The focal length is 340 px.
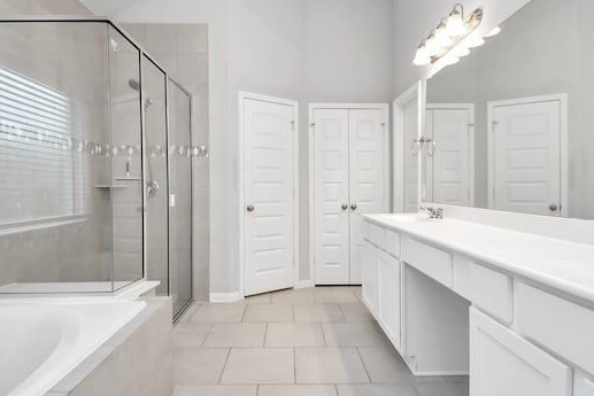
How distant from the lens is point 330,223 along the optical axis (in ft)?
12.3

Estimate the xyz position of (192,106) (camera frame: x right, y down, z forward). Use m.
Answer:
(-1.00, -0.88, 3.23)

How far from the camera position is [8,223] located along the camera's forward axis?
1849 millimetres

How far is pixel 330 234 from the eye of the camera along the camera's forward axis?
3753 millimetres

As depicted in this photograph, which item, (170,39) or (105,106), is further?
(170,39)

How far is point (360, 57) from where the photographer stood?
12.3ft

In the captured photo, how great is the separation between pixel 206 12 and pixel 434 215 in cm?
277

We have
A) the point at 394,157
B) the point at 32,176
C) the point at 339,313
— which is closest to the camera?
the point at 32,176

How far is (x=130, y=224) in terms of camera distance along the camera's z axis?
2.10m

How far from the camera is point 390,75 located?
12.3 ft

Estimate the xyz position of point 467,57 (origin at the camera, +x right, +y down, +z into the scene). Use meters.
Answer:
(1.06, -0.88, 2.11)

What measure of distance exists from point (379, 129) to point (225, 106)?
1670 millimetres

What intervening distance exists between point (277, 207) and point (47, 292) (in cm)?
210

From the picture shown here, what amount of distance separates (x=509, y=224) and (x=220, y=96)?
2.60 metres

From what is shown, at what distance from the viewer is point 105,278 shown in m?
1.80

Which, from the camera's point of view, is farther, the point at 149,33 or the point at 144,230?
the point at 149,33

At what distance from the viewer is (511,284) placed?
937mm

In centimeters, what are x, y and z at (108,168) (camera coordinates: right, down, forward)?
(-110, -18, 199)

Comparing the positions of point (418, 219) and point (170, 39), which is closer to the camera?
point (418, 219)

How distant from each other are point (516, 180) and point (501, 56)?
2.17 ft

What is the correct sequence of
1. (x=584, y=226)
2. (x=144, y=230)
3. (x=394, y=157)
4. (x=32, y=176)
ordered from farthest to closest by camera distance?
(x=394, y=157), (x=144, y=230), (x=32, y=176), (x=584, y=226)

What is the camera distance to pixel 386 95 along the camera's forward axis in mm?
3754

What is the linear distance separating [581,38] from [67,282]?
8.47 feet
